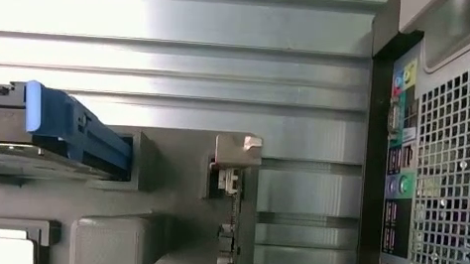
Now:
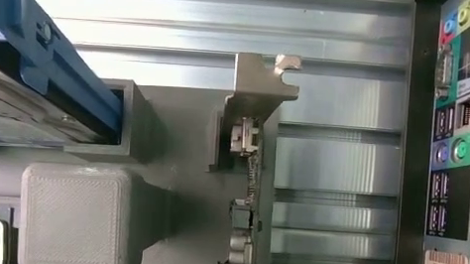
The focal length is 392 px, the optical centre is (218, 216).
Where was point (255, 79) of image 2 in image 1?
[230, 154]
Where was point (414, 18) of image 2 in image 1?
[372, 73]
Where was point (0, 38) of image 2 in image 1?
[59, 139]
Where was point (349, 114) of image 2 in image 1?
[320, 150]
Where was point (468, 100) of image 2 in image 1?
[410, 145]
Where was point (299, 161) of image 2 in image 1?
[278, 189]
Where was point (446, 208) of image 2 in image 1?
[395, 231]
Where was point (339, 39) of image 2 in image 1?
[311, 87]
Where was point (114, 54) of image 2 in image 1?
[123, 99]
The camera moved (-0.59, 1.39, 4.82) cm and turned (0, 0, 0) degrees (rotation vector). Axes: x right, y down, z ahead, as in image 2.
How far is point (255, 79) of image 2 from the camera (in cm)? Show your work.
In image 1: (230, 154)
Lens distortion: small
Corrected for the turn = (230, 154) rotated by (0, 0, 0) degrees = (230, 154)
Disparity in y = 154 - 79 = 75 px
Pixels from centre = 154 - 216 = -62 px
Depth = (focal length * move down - pixels from centre * move ahead) / disparity = (392 * 1.39 - (-62) * 4.82) / 75 = (544.88 - (-298.84)) / 75 = 843.72 / 75 = 11.2 cm
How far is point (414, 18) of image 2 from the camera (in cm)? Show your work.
In image 1: (372, 73)
Lens distortion: small
Corrected for the turn = (372, 73) rotated by (0, 0, 0) degrees = (372, 73)
Disparity in y = 73 - 18 = 55 px
Pixels from centre = 73 - 216 = -143 px
Depth = (focal length * move down - pixels from centre * move ahead) / disparity = (392 * 1.39 - (-143) * 4.82) / 55 = (544.88 - (-689.26)) / 55 = 1234.14 / 55 = 22.4 cm
